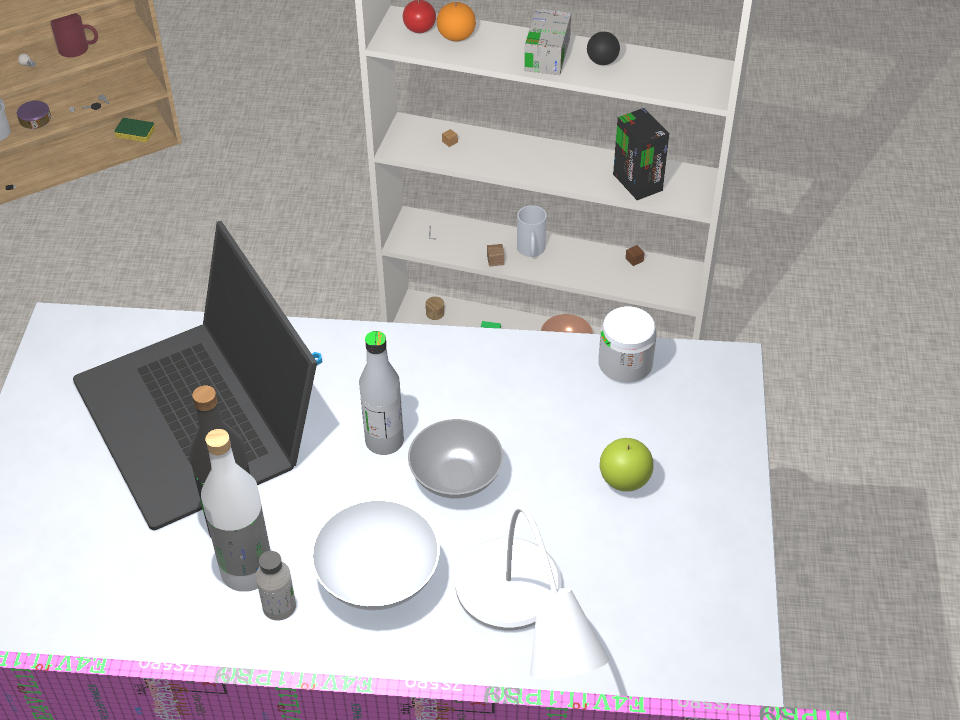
Which of the laptop at (220, 357) or the bottle at (233, 515) is the shorter distance from the camera?

The bottle.

Which of pixel (139, 455) or pixel (547, 607) is the shorter distance from the camera?

Pixel (547, 607).

Which of pixel (105, 291) or the bowl at (375, 554) is the shorter distance from the camera?

The bowl at (375, 554).

Which of pixel (21, 427) or pixel (240, 475) is the shorter distance from the camera?

Pixel (240, 475).

Which of pixel (333, 119) or pixel (526, 366) is the shorter distance from the camera?

Pixel (526, 366).

how far away is the laptop at (220, 357) from pixel (240, 475)

47 cm.

